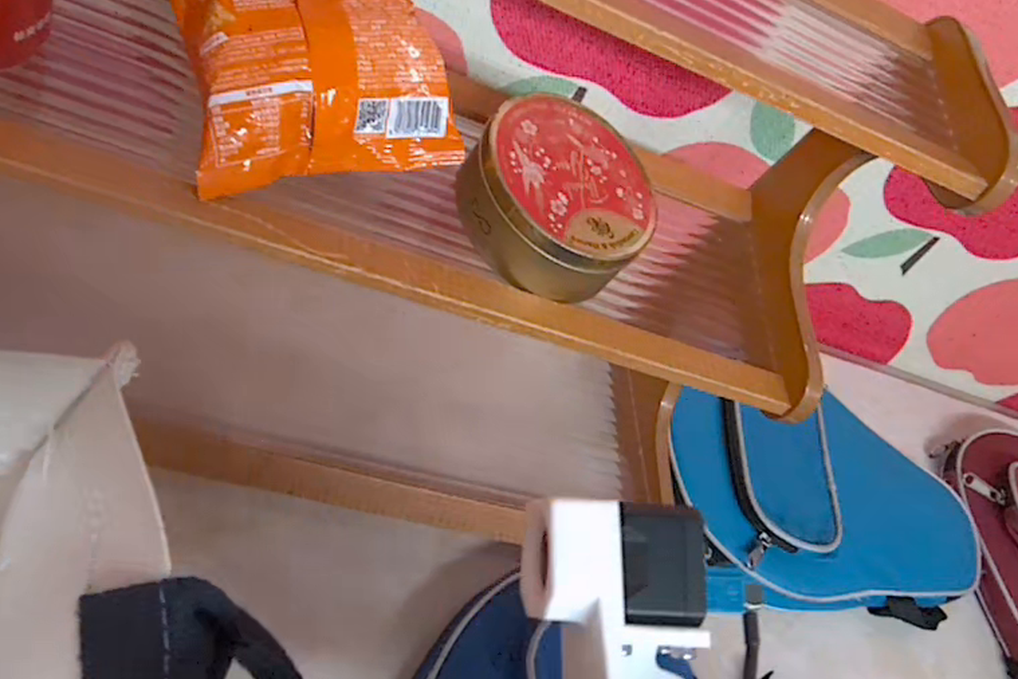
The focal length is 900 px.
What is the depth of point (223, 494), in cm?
49.5
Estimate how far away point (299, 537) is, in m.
0.50
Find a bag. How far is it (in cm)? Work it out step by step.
Position in the image: (832, 519)
Edge pixels: (810, 608), (836, 399)
Apparent size = √((836 - 810)² + (608 - 399)²) = 211 px
Real size ≈ 15.9 cm
Distance = focal length · real size / apparent size = 900 · 15.9 / 211 = 67.8 cm
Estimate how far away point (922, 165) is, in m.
0.40
